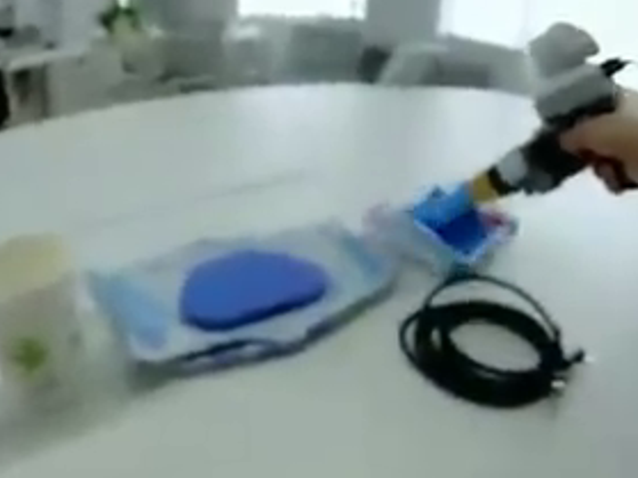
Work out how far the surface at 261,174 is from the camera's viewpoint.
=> Maybe 22.8 in.
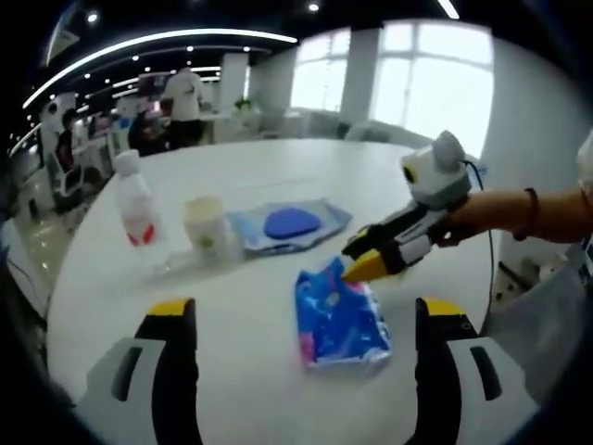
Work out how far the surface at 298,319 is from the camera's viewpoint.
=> Maybe 8.0 in.
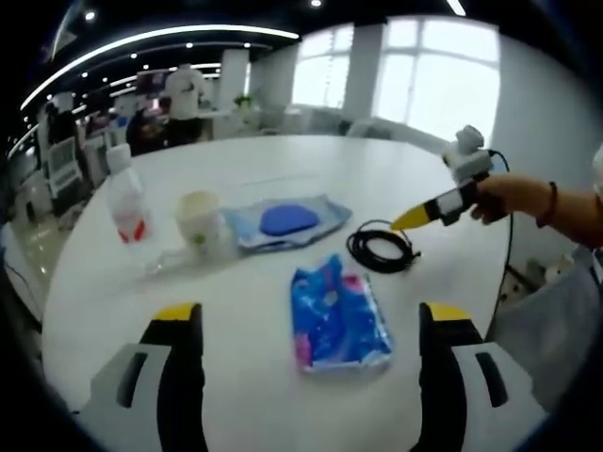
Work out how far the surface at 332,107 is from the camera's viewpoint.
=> Maybe 124.0 in.
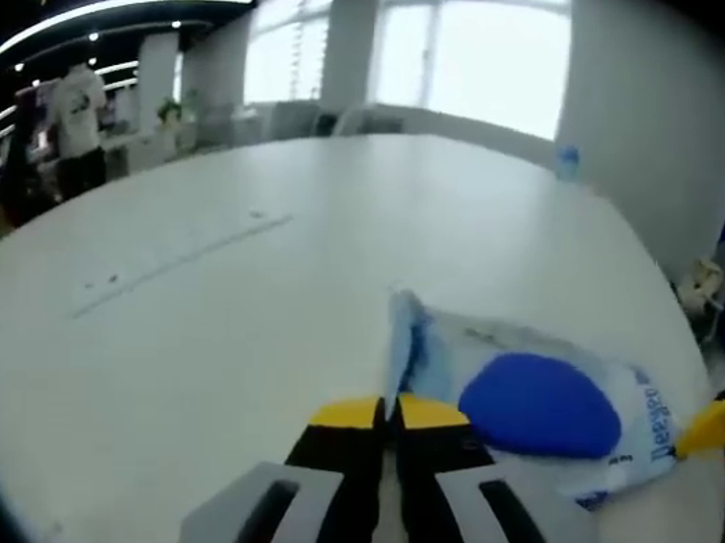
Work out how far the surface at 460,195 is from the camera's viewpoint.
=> Maybe 19.6 in.
